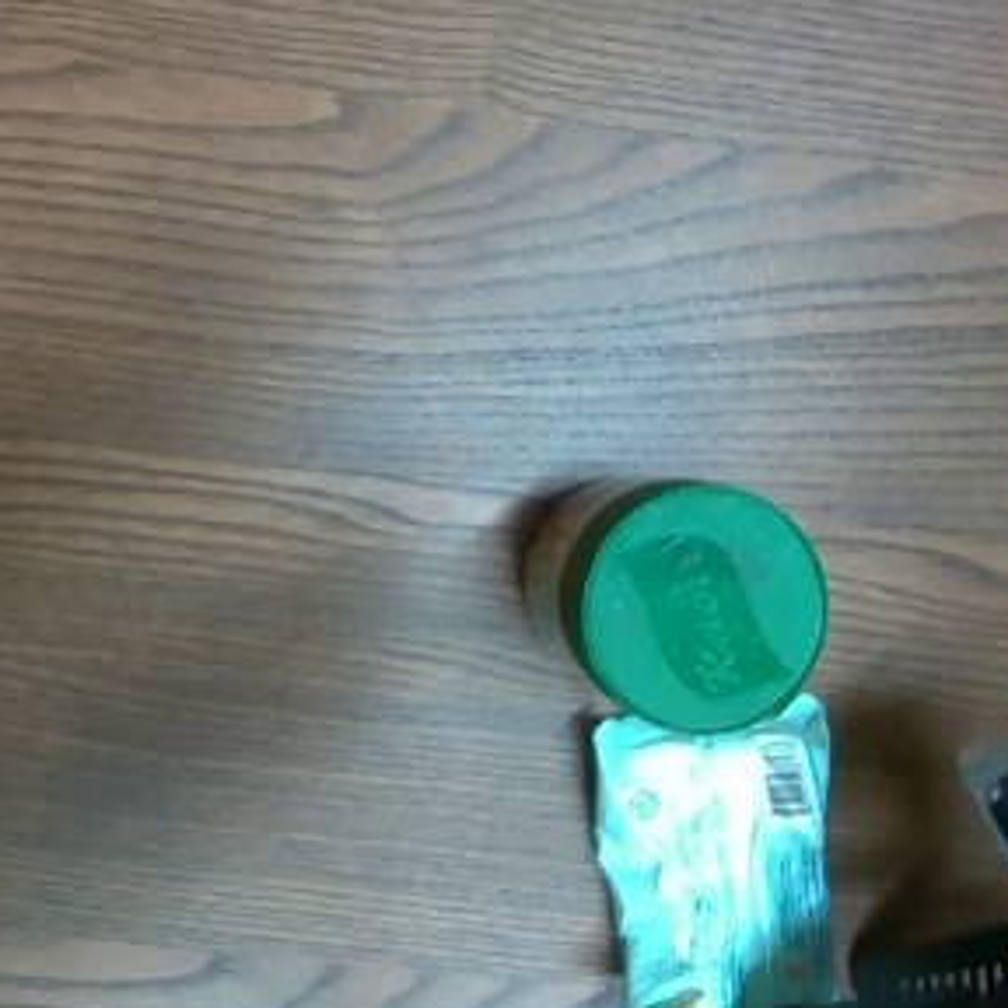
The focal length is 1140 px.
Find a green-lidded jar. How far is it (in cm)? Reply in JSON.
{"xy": [673, 579], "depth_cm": 29.3}
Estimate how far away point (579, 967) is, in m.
0.382
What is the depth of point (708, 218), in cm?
37.4
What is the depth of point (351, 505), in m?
0.371
